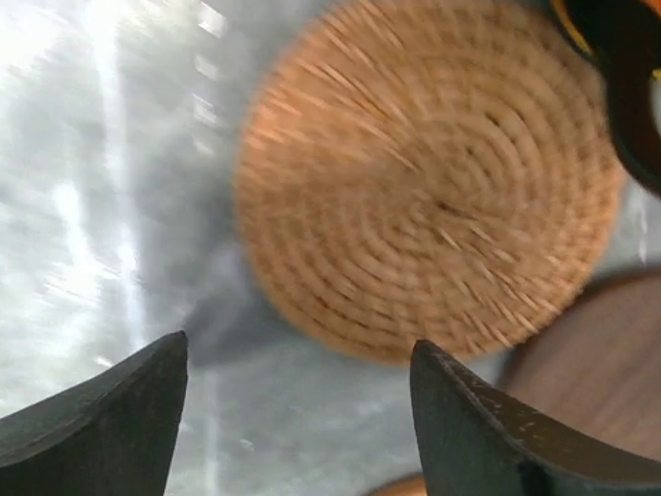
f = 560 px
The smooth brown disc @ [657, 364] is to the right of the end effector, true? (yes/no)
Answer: yes
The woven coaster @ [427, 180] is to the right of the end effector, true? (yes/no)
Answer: yes
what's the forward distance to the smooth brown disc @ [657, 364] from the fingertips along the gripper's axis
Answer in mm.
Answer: ~6 millimeters
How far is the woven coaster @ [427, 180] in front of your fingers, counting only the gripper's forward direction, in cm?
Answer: ~2.8 centimeters
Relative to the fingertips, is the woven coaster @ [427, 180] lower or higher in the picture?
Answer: higher
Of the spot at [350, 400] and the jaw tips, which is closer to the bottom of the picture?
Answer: the spot at [350, 400]
